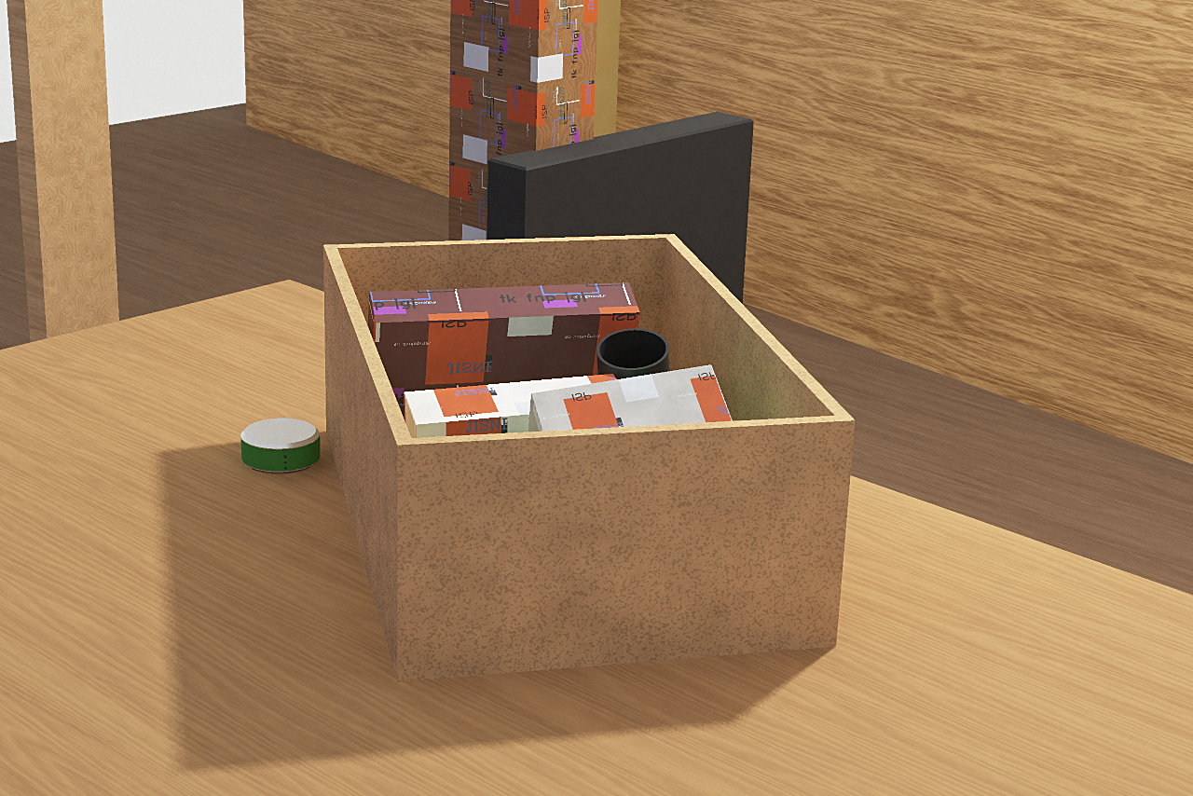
Operator: Measure how far point x=147, y=329 and the can at x=280, y=446 are from each other. No need to be exact. Answer in a sentence.
Robot: The real-world distance between point x=147, y=329 and the can at x=280, y=446 is approximately 53 centimeters.
Operator: distance camera the can at x=280, y=446
No need to be exact. Answer in a sentence.
Robot: The distance between the lens and the can at x=280, y=446 is 213 centimeters.
Operator: Report the depth value at point x=759, y=54. No need to be exact. Answer in a sentence.
Robot: The image puts point x=759, y=54 at a depth of 505 centimeters.
Operator: Give me the direct distance from point x=759, y=54 to point x=1075, y=403. No need to be exact. Answer in a sentence.
Robot: From point x=759, y=54 to point x=1075, y=403 it is 123 centimeters.
Operator: Can you tell me which is farther away, point x=525, y=277 or point x=696, y=101? Answer in a sentence.
Robot: For point x=525, y=277 versus point x=696, y=101, the deeper object is point x=696, y=101.
Operator: Estimate how far from the lens point x=490, y=731 is. No need to be exact. Answer in a sentence.
Robot: The image puts point x=490, y=731 at a depth of 164 centimeters.
Operator: Estimate the camera's range to point x=616, y=475. No need to be exact. Answer in a sentence.
Robot: Measured from the camera, point x=616, y=475 is 170 centimeters away.
Operator: Report the depth value at point x=1075, y=403. No need to be exact. Answer in a sentence.
Robot: In camera coordinates, point x=1075, y=403 has a depth of 451 centimeters.
